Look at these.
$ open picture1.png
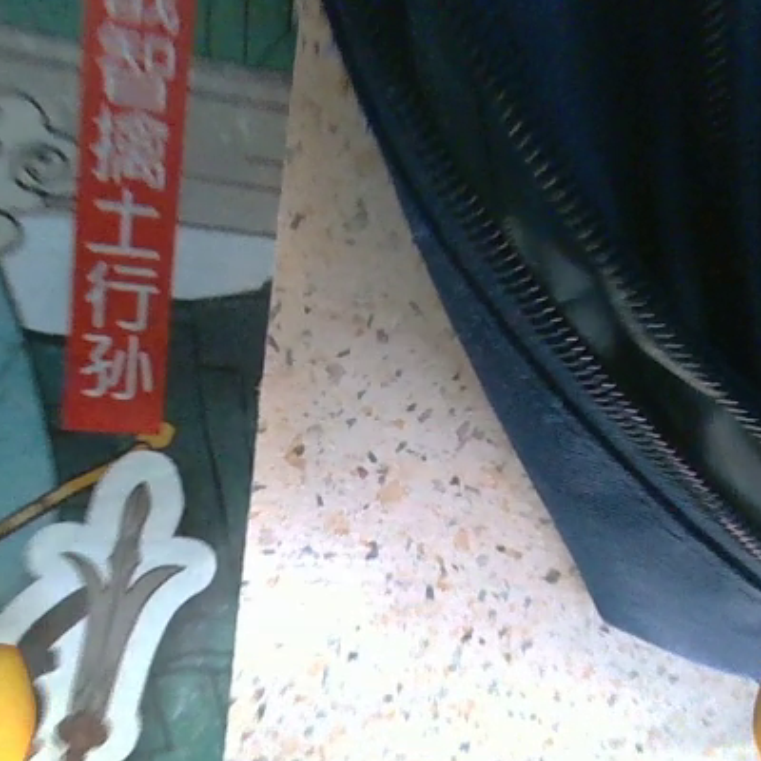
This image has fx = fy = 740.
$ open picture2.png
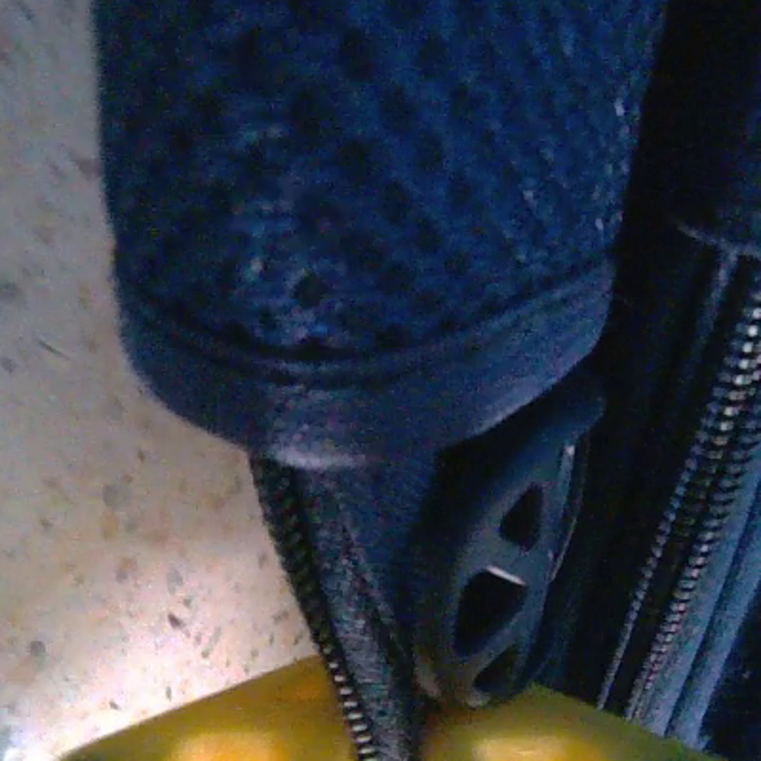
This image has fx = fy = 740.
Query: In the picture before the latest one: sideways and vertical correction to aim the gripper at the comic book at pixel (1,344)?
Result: Left by 2 in, up by 1 in
